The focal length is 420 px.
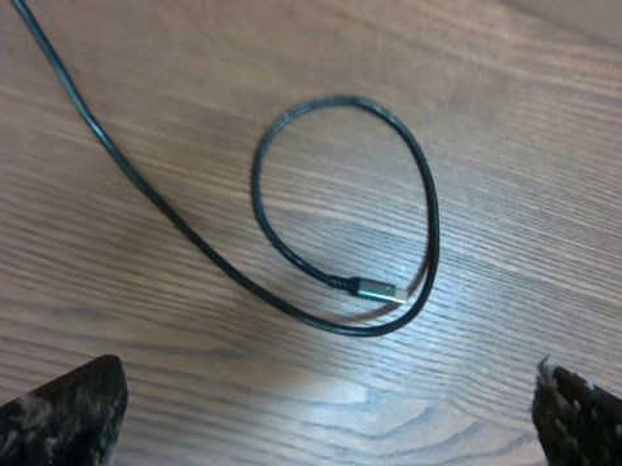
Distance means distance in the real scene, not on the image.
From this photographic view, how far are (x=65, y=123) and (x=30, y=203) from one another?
0.049 meters

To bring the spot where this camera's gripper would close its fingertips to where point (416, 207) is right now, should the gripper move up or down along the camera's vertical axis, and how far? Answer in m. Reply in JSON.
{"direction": "up", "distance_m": 0.049}

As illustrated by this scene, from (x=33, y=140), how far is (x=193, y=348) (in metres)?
0.146

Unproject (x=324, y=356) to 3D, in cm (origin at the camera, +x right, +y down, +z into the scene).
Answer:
(0.8, 7.1, 24.0)

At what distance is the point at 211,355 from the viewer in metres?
0.236

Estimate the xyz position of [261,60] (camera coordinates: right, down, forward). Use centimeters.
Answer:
(-3.0, -10.4, 25.6)

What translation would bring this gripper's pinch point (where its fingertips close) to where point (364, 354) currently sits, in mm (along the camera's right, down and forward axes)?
(27, 36, 146)

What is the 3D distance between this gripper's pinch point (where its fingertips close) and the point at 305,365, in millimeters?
149

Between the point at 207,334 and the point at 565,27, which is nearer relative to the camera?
the point at 207,334

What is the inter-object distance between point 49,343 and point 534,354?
27.7 centimetres

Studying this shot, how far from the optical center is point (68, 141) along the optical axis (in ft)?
0.795

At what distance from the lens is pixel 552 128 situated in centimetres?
26.6

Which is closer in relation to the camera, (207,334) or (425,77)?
(207,334)

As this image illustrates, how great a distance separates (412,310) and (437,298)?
0.017 meters

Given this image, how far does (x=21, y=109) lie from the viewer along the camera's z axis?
0.242 m

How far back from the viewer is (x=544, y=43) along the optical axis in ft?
0.891

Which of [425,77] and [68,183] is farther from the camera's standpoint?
[425,77]

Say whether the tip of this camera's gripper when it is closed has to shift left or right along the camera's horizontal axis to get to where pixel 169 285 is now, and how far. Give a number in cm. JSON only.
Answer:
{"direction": "left", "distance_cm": 8.3}

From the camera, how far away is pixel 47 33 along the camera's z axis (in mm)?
248

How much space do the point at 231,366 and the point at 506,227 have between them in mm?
185

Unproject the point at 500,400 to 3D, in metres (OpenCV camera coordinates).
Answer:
(0.113, 0.100, 0.244)

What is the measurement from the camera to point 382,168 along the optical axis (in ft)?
0.834

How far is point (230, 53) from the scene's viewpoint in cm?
25.5

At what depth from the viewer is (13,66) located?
9.63 inches

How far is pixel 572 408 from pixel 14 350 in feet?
0.844
